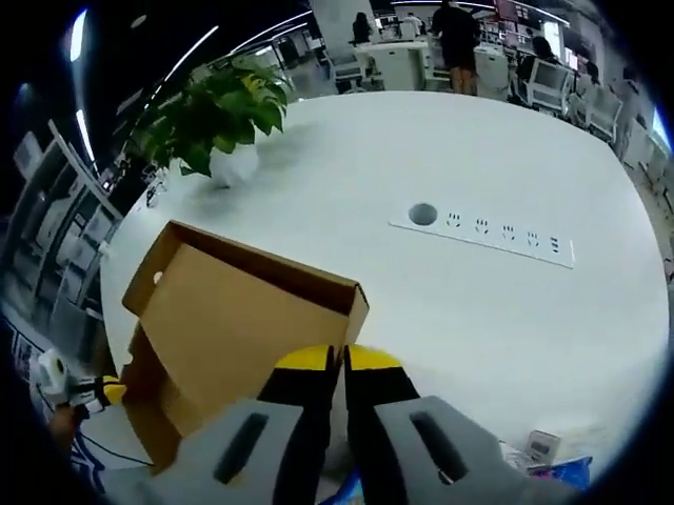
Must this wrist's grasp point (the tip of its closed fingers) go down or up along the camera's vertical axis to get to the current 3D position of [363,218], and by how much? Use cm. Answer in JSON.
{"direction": "up", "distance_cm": 10.0}

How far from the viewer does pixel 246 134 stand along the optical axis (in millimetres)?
406

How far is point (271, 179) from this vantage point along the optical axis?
1.542 ft

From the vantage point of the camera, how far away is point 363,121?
0.521 m

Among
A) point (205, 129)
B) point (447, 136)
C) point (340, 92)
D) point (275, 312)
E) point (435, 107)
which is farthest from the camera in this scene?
point (340, 92)

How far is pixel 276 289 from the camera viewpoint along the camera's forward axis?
0.591ft

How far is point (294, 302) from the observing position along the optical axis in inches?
6.69

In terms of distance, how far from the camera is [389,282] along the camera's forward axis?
0.257 m

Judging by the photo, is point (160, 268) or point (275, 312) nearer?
point (275, 312)

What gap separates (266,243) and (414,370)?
0.285 m

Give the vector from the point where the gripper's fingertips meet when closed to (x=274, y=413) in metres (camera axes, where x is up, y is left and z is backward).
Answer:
(0.004, 0.031, 0.075)

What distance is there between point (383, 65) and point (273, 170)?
2.623 meters

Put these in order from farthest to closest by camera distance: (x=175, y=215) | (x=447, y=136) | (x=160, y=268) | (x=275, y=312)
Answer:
(x=175, y=215) > (x=447, y=136) > (x=160, y=268) > (x=275, y=312)

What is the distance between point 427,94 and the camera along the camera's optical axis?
22.11 inches

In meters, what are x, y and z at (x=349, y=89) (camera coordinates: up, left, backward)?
(2.386, -0.171, -2.716)

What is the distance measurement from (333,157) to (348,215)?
18.3cm

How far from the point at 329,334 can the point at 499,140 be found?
50.9 centimetres

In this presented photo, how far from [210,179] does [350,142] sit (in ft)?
1.529

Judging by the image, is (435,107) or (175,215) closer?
(435,107)

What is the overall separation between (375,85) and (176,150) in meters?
3.000

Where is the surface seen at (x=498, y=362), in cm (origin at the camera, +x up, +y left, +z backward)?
(-11.9, -16.8, -16.3)

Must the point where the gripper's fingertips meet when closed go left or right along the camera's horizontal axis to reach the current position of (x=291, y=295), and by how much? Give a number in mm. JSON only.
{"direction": "left", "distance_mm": 49}

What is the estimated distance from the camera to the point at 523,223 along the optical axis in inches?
9.29

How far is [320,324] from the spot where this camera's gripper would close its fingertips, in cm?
3.6

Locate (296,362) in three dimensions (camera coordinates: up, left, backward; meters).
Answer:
(-0.052, 0.019, -0.090)

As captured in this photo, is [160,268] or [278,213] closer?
[160,268]

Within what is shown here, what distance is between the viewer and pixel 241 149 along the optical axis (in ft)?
1.526
